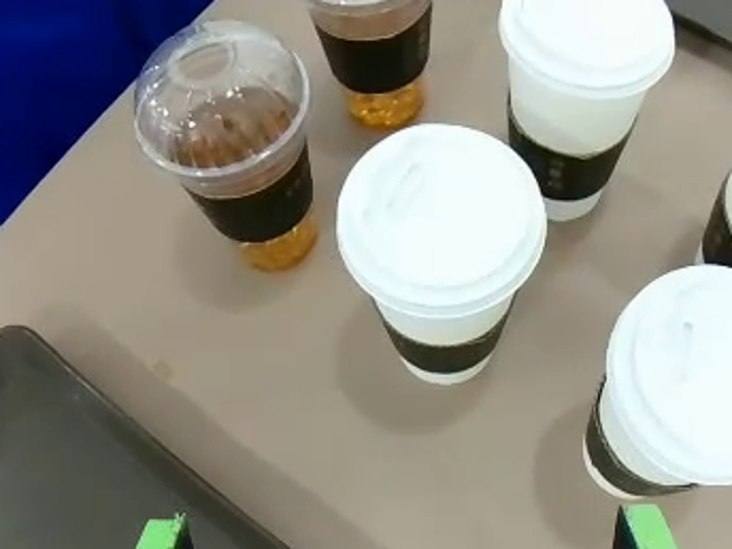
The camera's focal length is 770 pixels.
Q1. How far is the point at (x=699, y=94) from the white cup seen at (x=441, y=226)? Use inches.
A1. 12.7

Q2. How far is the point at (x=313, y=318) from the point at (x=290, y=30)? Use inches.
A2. 9.7

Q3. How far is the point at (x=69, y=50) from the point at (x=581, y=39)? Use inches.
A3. 17.6

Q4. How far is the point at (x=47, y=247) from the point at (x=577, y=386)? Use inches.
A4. 15.0

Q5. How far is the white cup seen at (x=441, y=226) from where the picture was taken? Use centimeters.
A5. 31.7

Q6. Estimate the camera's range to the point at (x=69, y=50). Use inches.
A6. 24.0

